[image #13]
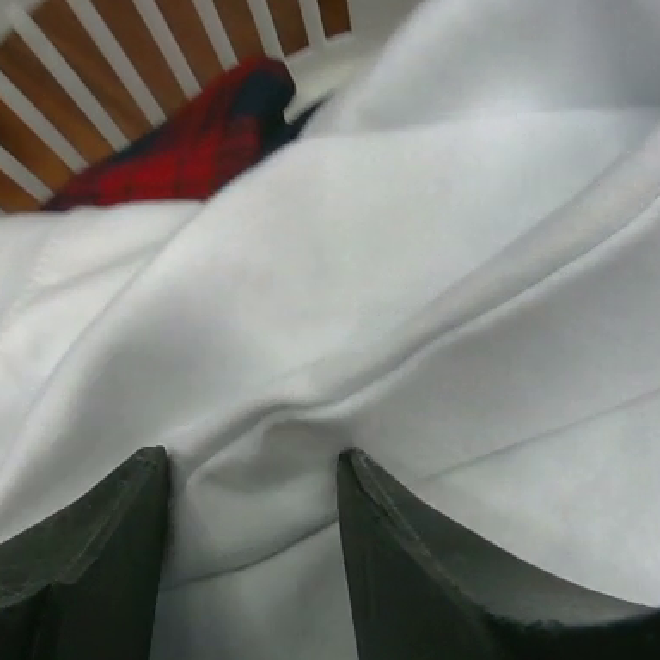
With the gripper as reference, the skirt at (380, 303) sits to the right.
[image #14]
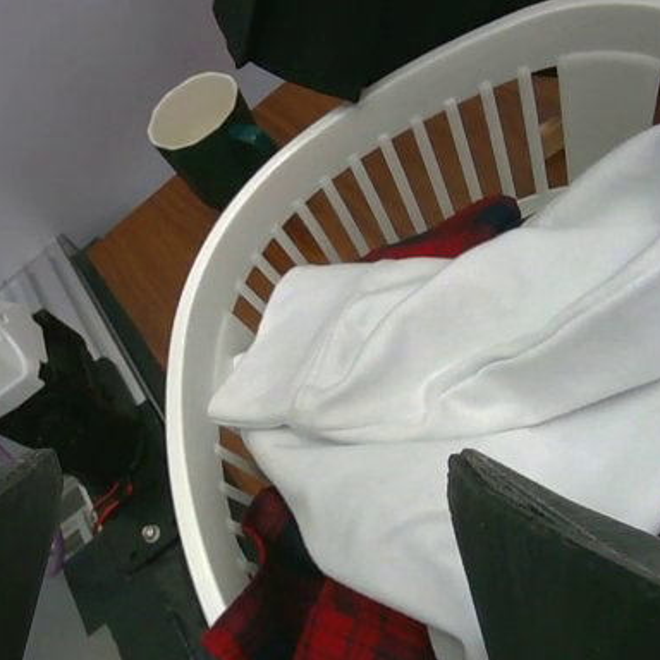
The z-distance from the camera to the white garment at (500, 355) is 26.5cm.
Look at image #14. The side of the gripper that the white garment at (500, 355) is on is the right.
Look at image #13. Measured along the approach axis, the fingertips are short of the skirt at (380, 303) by 1.9cm.
